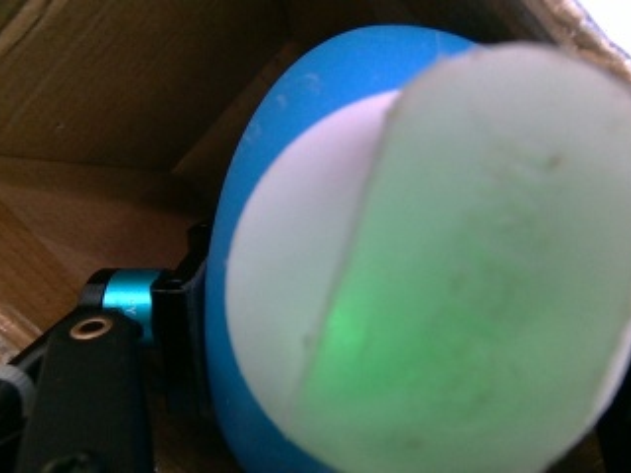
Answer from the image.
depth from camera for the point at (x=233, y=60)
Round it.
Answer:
About 17 cm
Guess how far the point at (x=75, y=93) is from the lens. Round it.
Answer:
About 11 cm
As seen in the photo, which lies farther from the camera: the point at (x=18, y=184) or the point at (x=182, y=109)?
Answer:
The point at (x=182, y=109)
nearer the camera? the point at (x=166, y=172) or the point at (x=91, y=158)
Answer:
The point at (x=91, y=158)
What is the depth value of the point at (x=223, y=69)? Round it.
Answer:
About 17 cm
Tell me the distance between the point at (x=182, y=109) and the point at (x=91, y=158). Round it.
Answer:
About 4 cm
